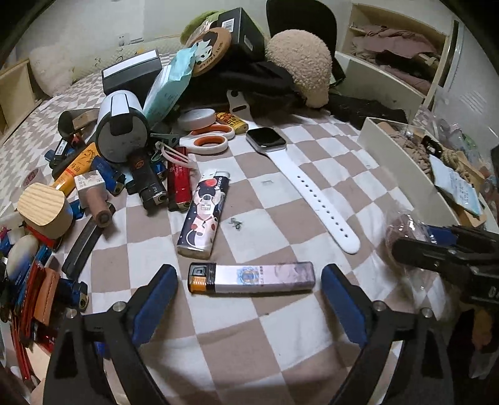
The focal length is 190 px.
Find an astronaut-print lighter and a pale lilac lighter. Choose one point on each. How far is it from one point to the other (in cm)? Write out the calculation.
Astronaut-print lighter: at (203, 215), depth ≈ 13.7 cm
Pale lilac lighter: at (251, 278), depth ≈ 11.0 cm
Offset across the image ≈ 5.1 cm
Depth offset = 13.7 − 11.0 = 2.7 cm
Distance = √(offset across the image² + depth offset²) = √(5.1² + 2.7²) = 5.8 cm
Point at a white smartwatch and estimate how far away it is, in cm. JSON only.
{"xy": [265, 140], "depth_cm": 20.2}
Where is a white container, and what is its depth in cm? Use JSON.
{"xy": [402, 165], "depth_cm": 18.2}
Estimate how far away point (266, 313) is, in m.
0.105
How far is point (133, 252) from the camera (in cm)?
12.4
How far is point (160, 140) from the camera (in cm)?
17.9
